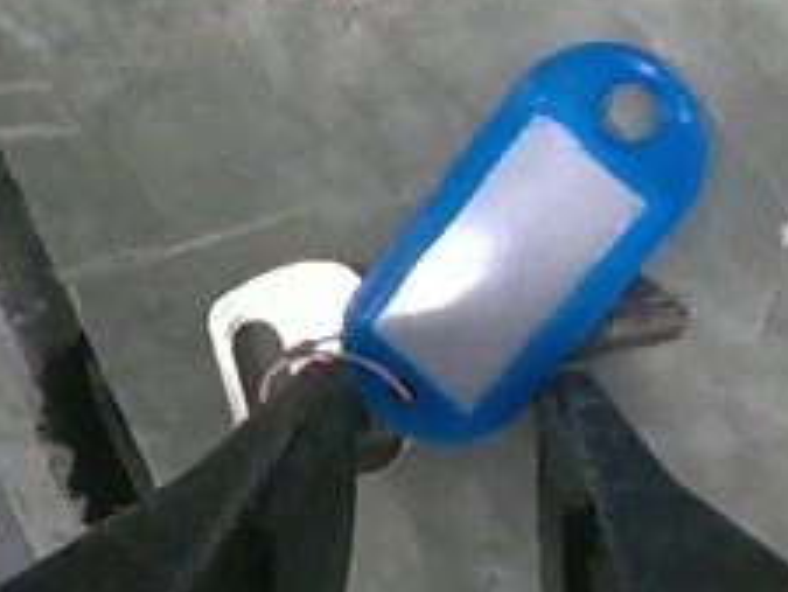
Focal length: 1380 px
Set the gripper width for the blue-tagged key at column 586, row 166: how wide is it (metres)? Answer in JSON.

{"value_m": 0.02}

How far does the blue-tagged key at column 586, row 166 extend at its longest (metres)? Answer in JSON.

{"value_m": 0.05}

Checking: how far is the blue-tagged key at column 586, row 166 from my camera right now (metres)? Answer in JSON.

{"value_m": 0.14}

